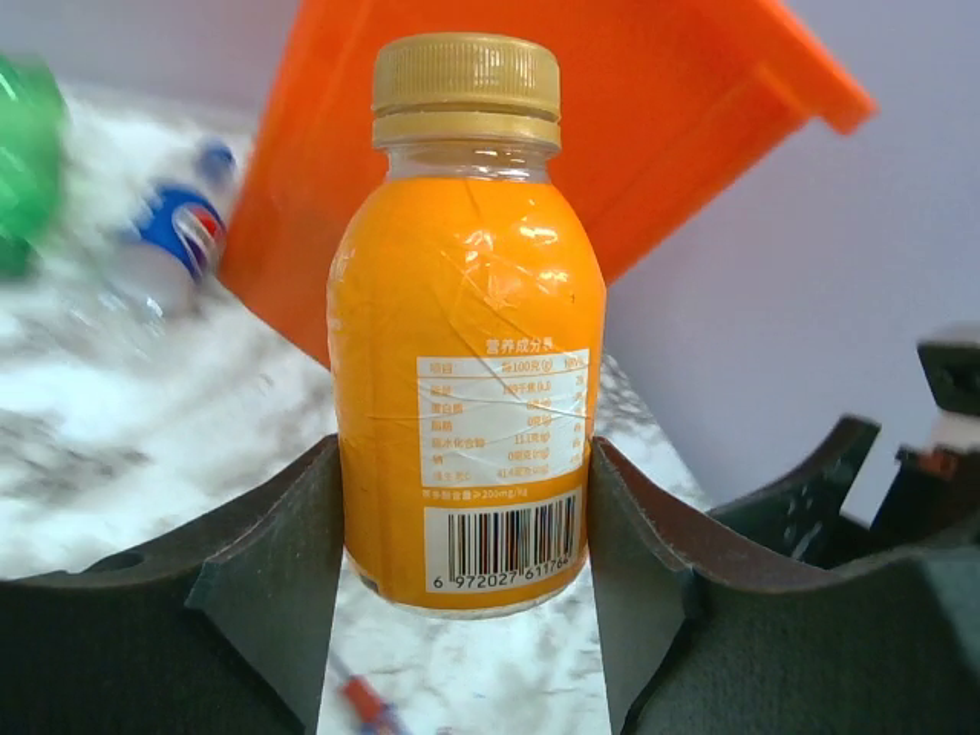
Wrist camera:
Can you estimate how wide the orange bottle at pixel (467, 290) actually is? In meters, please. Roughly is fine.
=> I'd put it at 0.06m.
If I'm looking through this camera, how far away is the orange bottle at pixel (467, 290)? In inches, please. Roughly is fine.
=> 4in from the camera.
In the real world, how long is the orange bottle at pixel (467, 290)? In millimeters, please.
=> It's 111mm long.
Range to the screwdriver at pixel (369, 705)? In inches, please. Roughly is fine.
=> About 14in.
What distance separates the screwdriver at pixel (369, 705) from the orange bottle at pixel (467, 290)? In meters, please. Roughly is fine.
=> Best guess: 0.33m.
